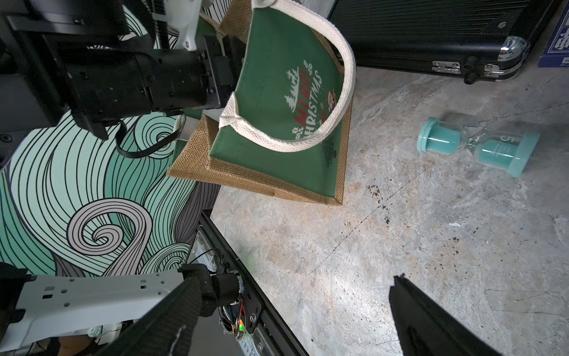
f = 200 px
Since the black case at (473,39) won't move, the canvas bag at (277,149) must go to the right in the image to meet it.
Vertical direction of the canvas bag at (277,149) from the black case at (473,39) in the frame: down
